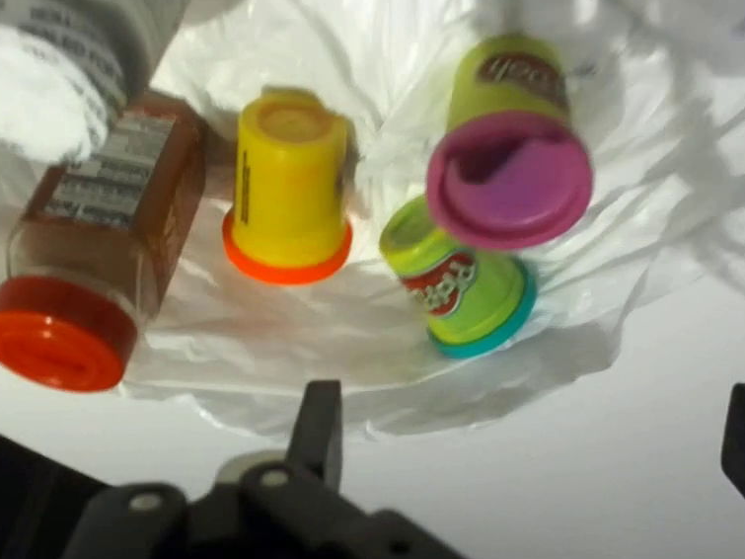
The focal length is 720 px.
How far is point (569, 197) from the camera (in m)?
0.222
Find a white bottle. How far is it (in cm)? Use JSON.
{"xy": [52, 49], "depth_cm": 16.5}
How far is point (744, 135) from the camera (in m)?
0.214
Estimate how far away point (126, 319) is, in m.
0.231
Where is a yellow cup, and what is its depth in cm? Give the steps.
Location: (284, 230)
Opposite edges: (287, 90), (287, 284)
Size in pixels = 284 - 90 = 194 px
Physical size ≈ 7.1 cm
Distance = focal length × physical size / size in pixels = 720 × 7.1 / 194 = 26.4 cm
